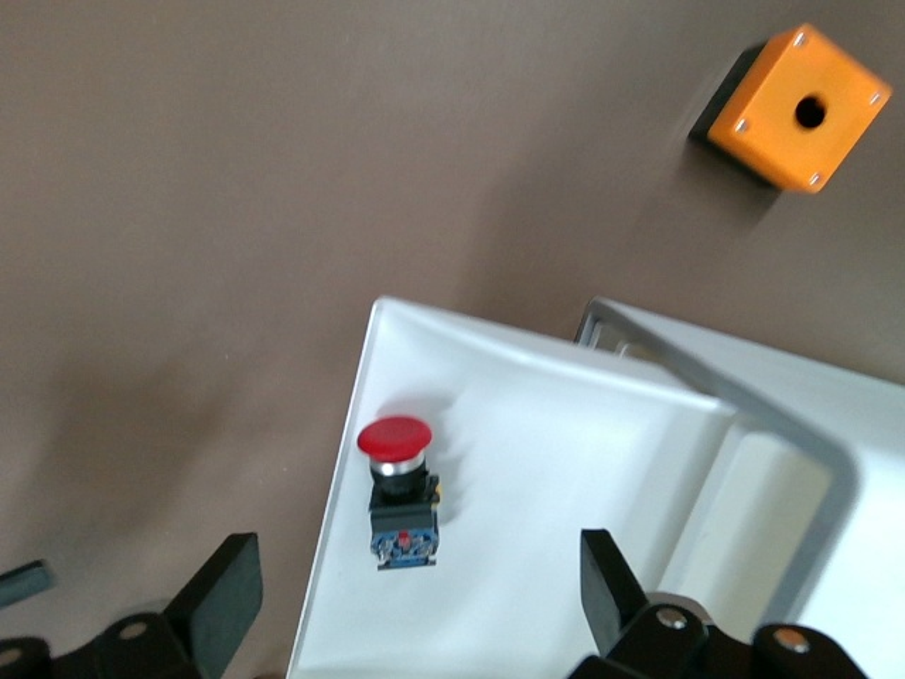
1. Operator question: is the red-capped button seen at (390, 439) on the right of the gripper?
no
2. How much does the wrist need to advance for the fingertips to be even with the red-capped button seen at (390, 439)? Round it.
approx. 12 centimeters
